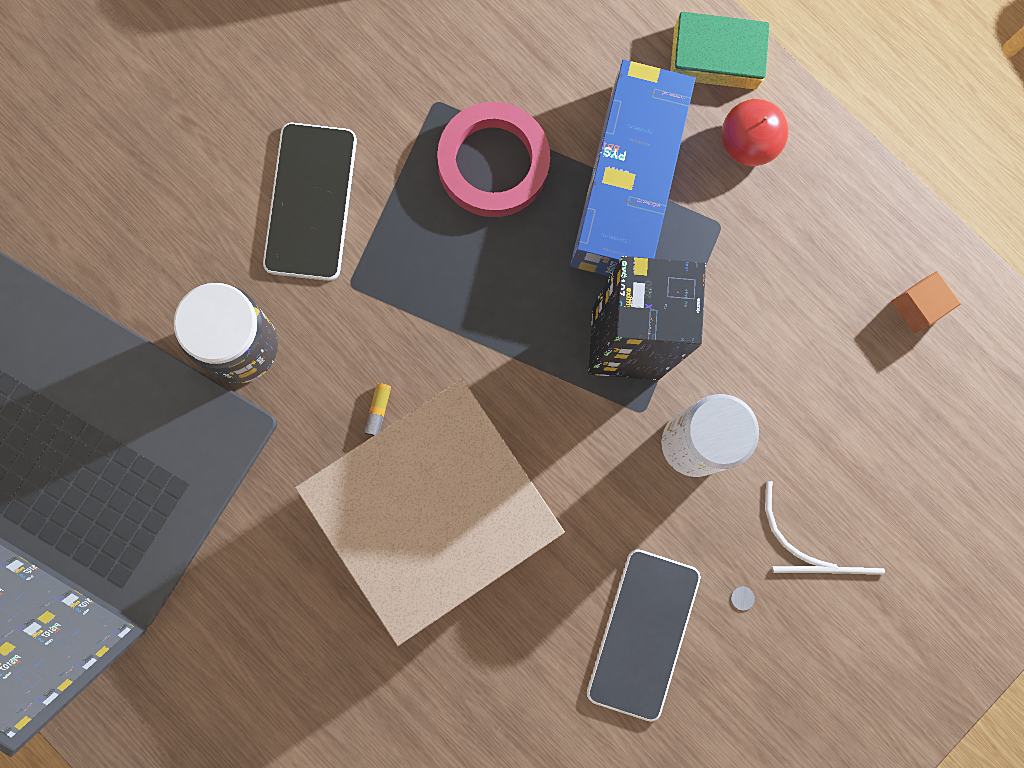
Determine whether the box at [647, 318] is positioned farther from the camera than the cube at [926, 302]. True or false?
Answer:
false
the spot at [183, 193] further than 2600 mm from cam
True or false?
Answer:
false
Tell me if the spot at [614, 370] is nearer to the camera than 800 mm. True or false?
Answer:
false
What is the distance between the spot at [680, 650] and the box at [647, 318], measured point to point? (Unit: millimeters)
Answer:
351
What distance separates the spot at [55, 571] from the camera? (Unit: millimeters)
Answer:
1065
Q: distance between the cube at [926, 302] and the spot at [614, 370]? (Unit: millimeters)
Answer:
313
Where along the depth axis is the spot at [689, 430], counting from the camera? (Unit: millimeters)
Answer:
1004
Give the depth of the spot at [76, 221] relative to the camera. (Unit: millimeters)
Answer:
1125
